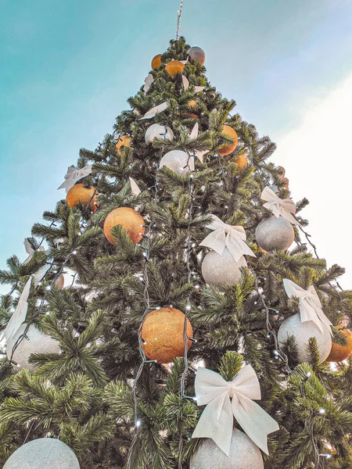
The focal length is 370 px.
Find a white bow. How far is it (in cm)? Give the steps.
Position in the image: (231, 409)
Opposite edges: (197, 370), (267, 453)
Span in the image = √((267 − 197)² + (453 − 370)²) = 109 px
Actual span ≈ 30.5 cm
Distance from the camera = focal length × actual span ÷ span in the image = 370 × 30.5 ÷ 109 = 103.5 cm
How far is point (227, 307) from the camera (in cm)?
131.9
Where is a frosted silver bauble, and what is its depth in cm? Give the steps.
Position in the image: (304, 337)
Opposite edges: (281, 324), (329, 351)
Span in the image = √((329 − 281)² + (351 − 324)²) = 55 px
Actual span ≈ 20.2 cm
Distance from the camera = focal length × actual span ÷ span in the image = 370 × 20.2 ÷ 55 = 135.9 cm
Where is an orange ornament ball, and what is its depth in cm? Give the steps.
Position in the image: (165, 334)
Opposite edges: (159, 363), (170, 307)
Span in the image = √((170 − 159)² + (363 − 307)²) = 57 px
Actual span ≈ 18.8 cm
Distance from the camera = focal length × actual span ÷ span in the image = 370 × 18.8 ÷ 57 = 122.0 cm
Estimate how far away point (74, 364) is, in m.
1.206
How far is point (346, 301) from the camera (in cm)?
179.0
